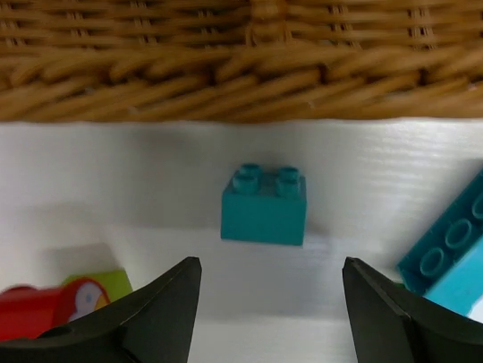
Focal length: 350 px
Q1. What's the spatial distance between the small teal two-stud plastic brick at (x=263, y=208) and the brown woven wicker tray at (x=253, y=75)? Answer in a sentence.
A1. A straight line from the small teal two-stud plastic brick at (x=263, y=208) to the brown woven wicker tray at (x=253, y=75) would be 54 mm long.

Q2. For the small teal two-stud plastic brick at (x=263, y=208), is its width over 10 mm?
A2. yes

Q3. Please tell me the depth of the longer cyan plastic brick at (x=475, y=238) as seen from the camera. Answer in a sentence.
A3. The longer cyan plastic brick at (x=475, y=238) has a depth from the camera of 133 mm.

